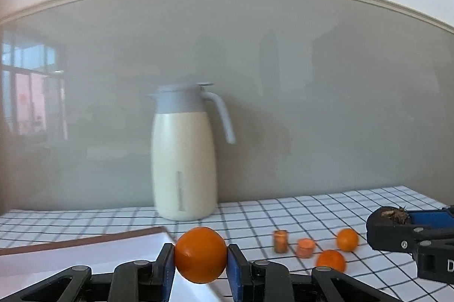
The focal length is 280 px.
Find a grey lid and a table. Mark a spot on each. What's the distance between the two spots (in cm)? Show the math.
Grey lid: at (180, 100), depth ~ 51.7 cm
Table: at (275, 217), depth ~ 55.6 cm
Offset in the image plane ~ 29.8 cm
Depth offset = 55.6 - 51.7 = 3.9 cm
Total distance = sqrt(offset in the image plane**2 + depth offset**2) = sqrt(29.8**2 + 3.9**2) = 30.1 cm
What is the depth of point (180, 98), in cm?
51.6
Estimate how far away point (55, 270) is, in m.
0.368
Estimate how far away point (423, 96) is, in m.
0.636
